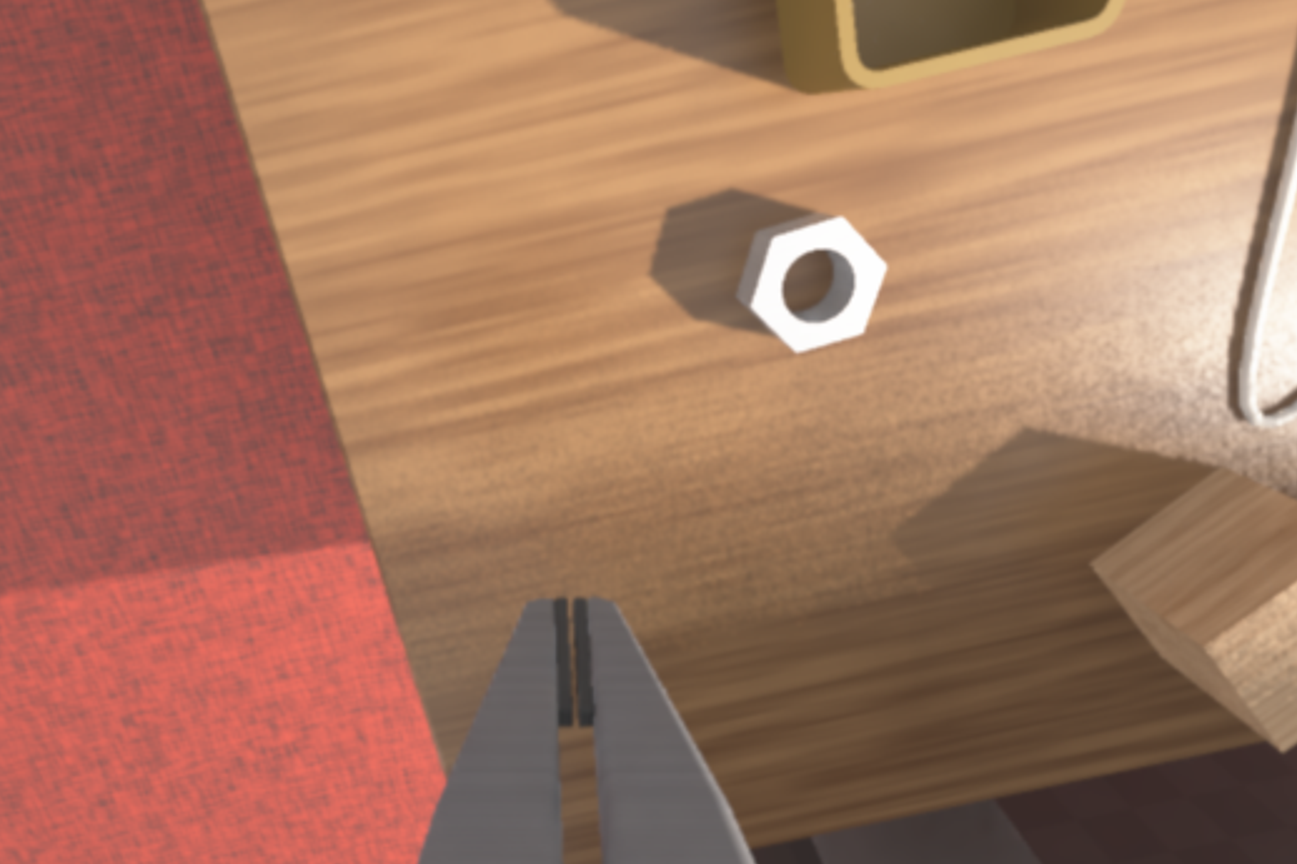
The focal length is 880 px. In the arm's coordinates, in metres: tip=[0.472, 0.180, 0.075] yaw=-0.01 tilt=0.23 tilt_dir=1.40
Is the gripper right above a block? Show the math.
Block: pixel (1243, 602)
Going straight down, the gripper lands at: (539, 409)
Gap right in the image ≈ 0.193 m
Gap up in the image ≈ -0.043 m
Image right, in the arm's axes = (cos(yaw), sin(yaw)) = (cos(-0.01), sin(-0.01)) = (1.000, -0.010)
Image up, in the arm's axes = (-sin(yaw), cos(yaw)) = (0.010, 1.000)
Move = gap right * image right + gap up * image up = 0.193 * (1.000, -0.010) + (-0.043) * (0.010, 1.000) = (0.193, -0.045) m
New position = tip + move = (0.472, 0.180) + (0.193, -0.045) = (0.665, 0.135) m
Distance to move = sqrt(0.193^2 + (-0.045)^2) = 0.198 m
Lined up (within 0.02 m)? 0.198 >= 0.02, so no
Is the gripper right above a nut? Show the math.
Nut: pixel (837, 301)
Going straight down, the gripper lands at: (539, 409)
Gap right in the image ≈ 0.083 m
Gap up in the image ≈ 0.034 m
Image right, in the arm's axes = (cos(yaw), sin(yaw)) = (cos(-0.01), sin(-0.01)) = (1.000, -0.010)
Image up, in the arm's axes = (-sin(yaw), cos(yaw)) = (0.010, 1.000)
Move = gap right * image right + gap up * image up = 0.083 * (1.000, -0.010) + 0.034 * (0.010, 1.000) = (0.083, 0.033) m
New position = tip + move = (0.472, 0.180) + (0.083, 0.033) = (0.555, 0.213) m
Distance to move = sqrt(0.083^2 + 0.033^2) = 0.089 m
Lined up (within 0.02 m)? 0.089 >= 0.02, so no
